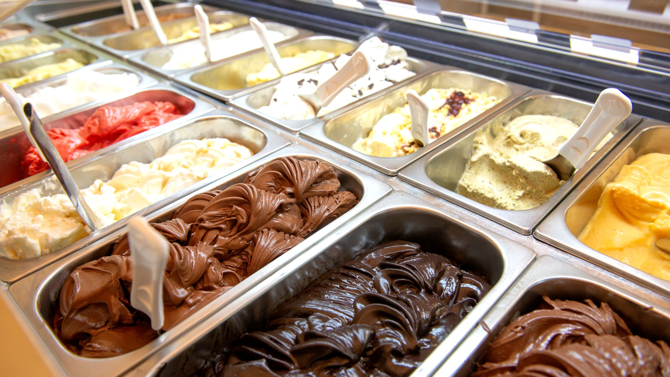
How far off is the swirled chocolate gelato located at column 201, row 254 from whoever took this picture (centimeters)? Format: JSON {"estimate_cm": 49.7}
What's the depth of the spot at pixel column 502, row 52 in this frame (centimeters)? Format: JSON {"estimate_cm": 82.6}
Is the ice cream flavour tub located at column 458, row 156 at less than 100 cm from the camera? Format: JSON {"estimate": true}
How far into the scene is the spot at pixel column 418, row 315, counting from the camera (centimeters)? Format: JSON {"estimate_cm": 46.8}
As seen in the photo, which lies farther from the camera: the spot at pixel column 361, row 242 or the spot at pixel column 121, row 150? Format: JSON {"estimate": "spot at pixel column 121, row 150"}
